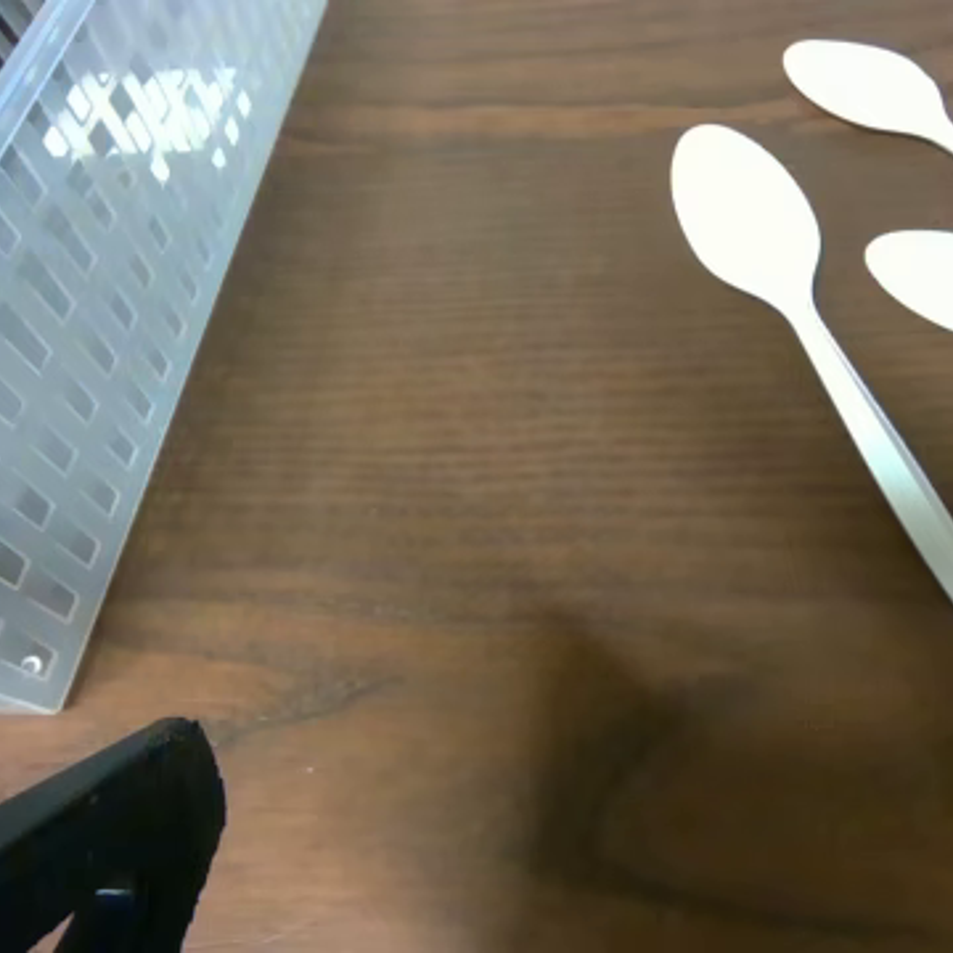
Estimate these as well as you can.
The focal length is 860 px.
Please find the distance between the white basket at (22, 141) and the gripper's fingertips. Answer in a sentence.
Measured from the fingertips, the white basket is 0.179 meters away.
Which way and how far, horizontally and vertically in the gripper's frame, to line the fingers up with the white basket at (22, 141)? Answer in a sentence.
To line the gripper up with the white basket at (22, 141) in its own frame, it should move 0.122 meters left and 0.060 meters up.
